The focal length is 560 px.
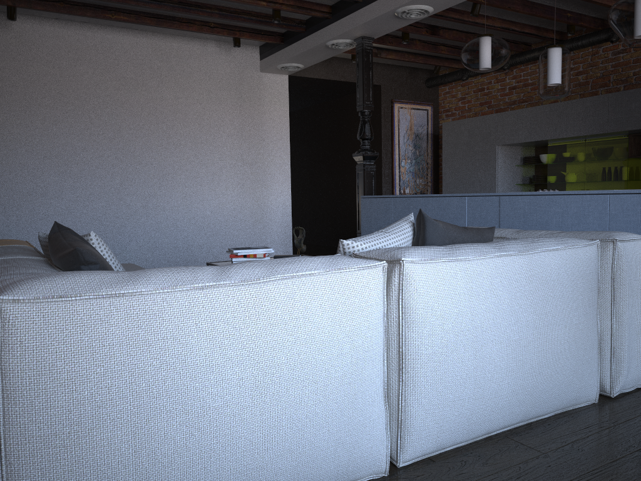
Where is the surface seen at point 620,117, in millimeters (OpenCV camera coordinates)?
(2935, -1241, 5440)

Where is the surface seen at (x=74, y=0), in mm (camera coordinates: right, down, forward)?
(-2324, -2293, 5238)

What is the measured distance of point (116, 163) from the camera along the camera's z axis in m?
6.15

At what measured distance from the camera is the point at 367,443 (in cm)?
160

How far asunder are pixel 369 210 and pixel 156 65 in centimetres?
310

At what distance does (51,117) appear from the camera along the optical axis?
5786mm

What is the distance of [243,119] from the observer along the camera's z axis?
6901 millimetres

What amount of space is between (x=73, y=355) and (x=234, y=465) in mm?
473

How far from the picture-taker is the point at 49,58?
18.9 ft

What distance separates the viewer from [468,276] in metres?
1.80

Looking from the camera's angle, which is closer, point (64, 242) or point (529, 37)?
point (64, 242)

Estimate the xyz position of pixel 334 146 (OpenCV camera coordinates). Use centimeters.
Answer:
(23, -159, 910)

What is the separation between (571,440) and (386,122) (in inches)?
261

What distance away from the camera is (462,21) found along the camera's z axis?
573 centimetres

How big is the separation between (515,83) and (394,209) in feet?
11.8

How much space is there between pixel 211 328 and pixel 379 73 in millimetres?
7176

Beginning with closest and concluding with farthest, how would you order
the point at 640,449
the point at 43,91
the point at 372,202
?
the point at 640,449 < the point at 372,202 < the point at 43,91

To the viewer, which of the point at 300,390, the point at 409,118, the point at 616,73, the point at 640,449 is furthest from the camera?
the point at 409,118

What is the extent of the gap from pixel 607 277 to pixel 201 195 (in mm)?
5197

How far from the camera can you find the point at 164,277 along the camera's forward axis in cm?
135

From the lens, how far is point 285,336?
143 centimetres

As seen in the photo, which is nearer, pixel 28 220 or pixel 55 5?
pixel 55 5

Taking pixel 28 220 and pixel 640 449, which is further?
pixel 28 220
